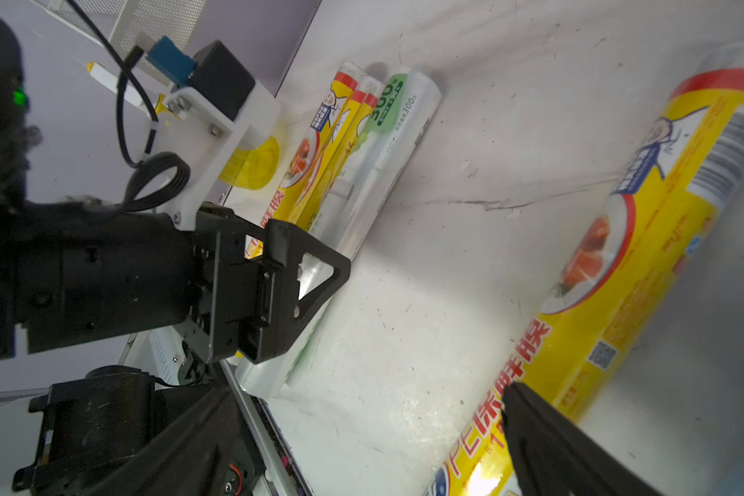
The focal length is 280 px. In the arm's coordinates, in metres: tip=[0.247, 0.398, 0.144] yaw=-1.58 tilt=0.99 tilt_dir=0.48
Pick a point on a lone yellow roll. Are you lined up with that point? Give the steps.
Lone yellow roll: at (612, 263)
Going straight down, the gripper lands at: (474, 378)
Offset right in the picture ~ 0.084 m
Offset up in the picture ~ 0.053 m
Picture right, in the arm's axes = (cos(yaw), sin(yaw)) = (cos(-1.58), sin(-1.58)) = (-0.009, -1.000)
Picture up, in the arm's axes = (-sin(yaw), cos(yaw)) = (1.000, -0.009)
Move = offset right * picture right + offset up * picture up = 0.084 * (-0.009, -1.000) + 0.053 * (1.000, -0.009) = (0.052, -0.084) m
New position = tip + move = (0.247, 0.398) + (0.052, -0.084) = (0.299, 0.314) m
Length of the move = sqrt(0.052**2 + (-0.084)**2) = 0.099 m
Lined up (within 0.02 m)? 0.099 >= 0.02, so no
